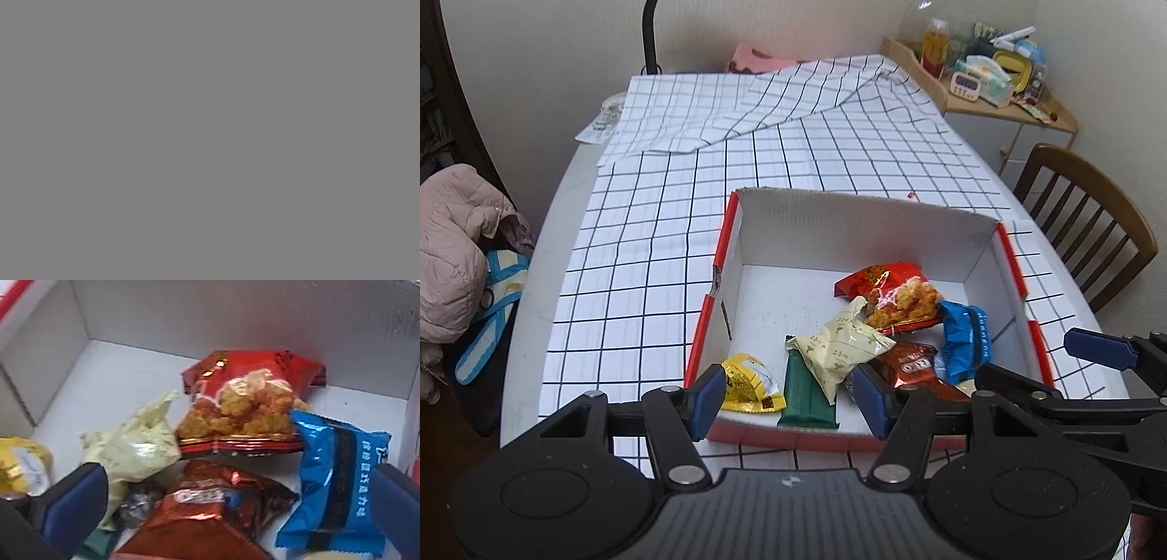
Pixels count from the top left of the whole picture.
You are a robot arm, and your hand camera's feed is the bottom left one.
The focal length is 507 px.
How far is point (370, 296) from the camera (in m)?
0.317
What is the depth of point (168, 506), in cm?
25.8
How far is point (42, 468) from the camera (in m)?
0.326
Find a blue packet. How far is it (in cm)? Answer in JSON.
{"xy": [335, 481], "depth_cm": 26.9}
